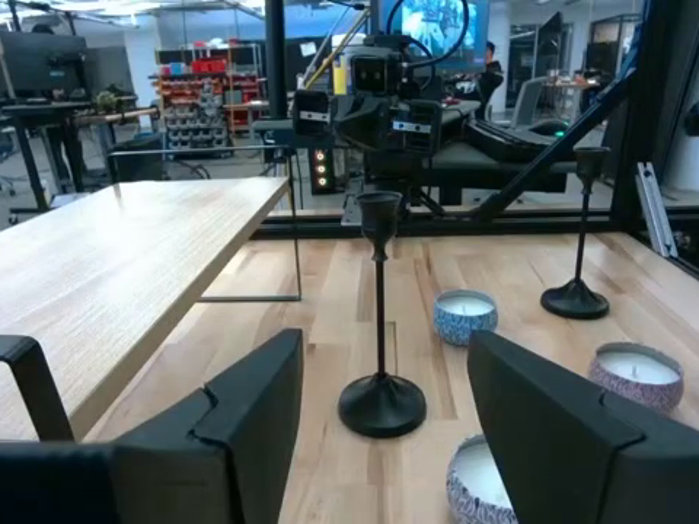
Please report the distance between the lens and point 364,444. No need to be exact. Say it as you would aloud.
thirty-seven centimetres

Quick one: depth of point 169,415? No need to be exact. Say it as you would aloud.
six centimetres

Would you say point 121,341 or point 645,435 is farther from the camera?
point 121,341

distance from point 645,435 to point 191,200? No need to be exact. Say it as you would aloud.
forty-six centimetres

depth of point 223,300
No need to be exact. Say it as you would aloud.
sixty-two centimetres

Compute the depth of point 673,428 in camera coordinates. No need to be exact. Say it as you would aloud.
six centimetres

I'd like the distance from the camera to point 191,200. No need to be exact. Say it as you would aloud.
forty-seven centimetres

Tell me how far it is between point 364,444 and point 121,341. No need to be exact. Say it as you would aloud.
twenty-two centimetres

